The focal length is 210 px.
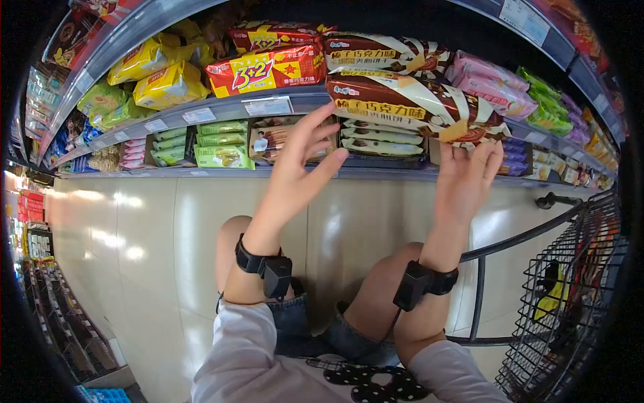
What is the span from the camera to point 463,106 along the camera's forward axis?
0.143 m

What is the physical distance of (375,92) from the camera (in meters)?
0.172

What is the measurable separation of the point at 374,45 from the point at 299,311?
50.9cm

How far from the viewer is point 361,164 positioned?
534 mm

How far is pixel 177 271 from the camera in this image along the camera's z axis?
7.555 feet

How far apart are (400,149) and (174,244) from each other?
276.4 centimetres

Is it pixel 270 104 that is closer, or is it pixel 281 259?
pixel 281 259

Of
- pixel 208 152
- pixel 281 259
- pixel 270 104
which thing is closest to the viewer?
pixel 281 259

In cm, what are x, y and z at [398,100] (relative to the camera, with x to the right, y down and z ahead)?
(7.2, -8.2, 16.8)

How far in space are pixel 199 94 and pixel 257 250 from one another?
0.861 ft

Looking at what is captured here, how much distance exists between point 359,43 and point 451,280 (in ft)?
1.134

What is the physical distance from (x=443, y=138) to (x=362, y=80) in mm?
102

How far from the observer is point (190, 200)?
5.842ft

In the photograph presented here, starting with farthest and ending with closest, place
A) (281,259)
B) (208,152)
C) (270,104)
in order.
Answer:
1. (208,152)
2. (270,104)
3. (281,259)

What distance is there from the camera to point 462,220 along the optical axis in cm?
19.0

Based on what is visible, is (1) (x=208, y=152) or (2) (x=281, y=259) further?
(1) (x=208, y=152)

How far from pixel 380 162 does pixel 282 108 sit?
0.309 meters

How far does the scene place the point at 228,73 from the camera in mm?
241

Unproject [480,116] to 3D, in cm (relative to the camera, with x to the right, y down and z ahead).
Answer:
(14.7, -6.7, 13.8)

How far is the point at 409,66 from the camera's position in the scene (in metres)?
0.248

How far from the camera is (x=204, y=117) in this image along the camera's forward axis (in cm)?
32.2

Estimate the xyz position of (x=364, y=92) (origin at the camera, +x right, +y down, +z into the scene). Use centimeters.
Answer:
(4.1, -9.1, 17.6)
